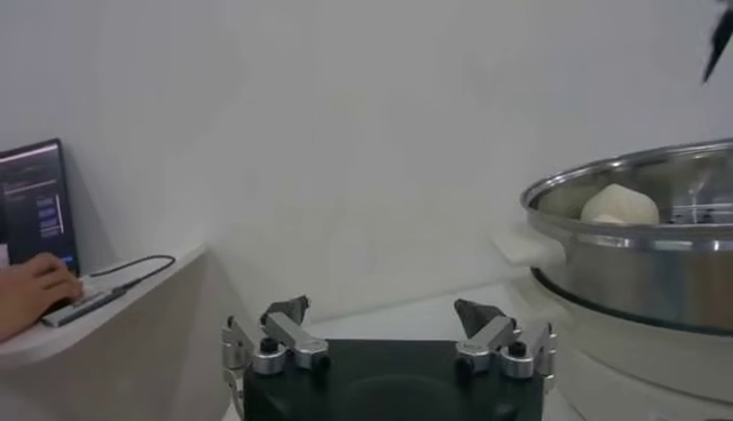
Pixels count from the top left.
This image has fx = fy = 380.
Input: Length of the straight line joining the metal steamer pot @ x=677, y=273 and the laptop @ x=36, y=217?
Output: The metal steamer pot @ x=677, y=273 and the laptop @ x=36, y=217 are 91.9 centimetres apart.
